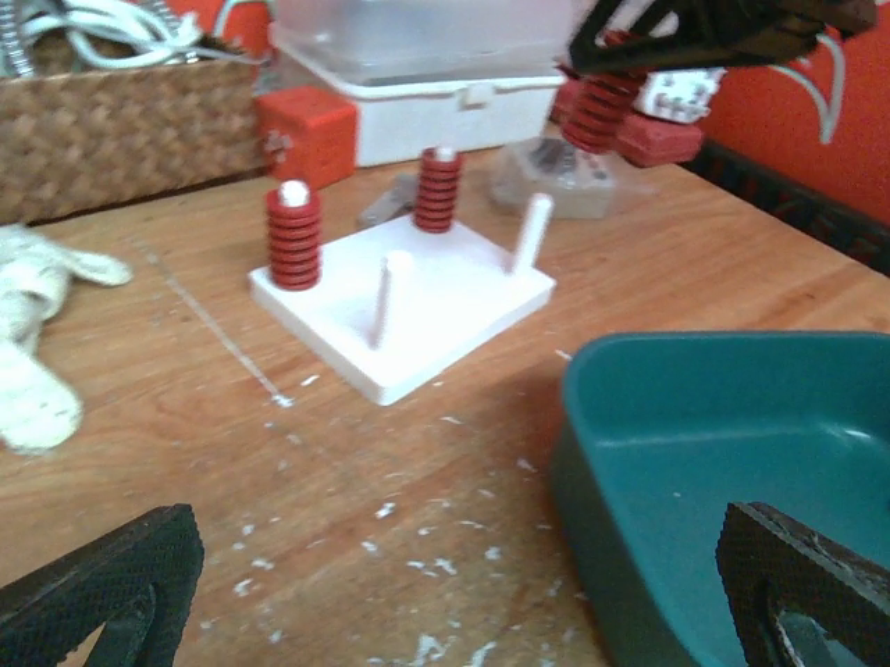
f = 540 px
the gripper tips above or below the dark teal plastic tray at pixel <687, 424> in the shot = below
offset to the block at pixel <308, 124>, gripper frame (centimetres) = left: 11.0, up: 4.4 and forward: 34.6
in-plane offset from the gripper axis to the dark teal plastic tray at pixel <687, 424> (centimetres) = right: 12.5 and down: 9.7
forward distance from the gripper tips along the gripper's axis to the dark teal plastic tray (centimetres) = 17.6
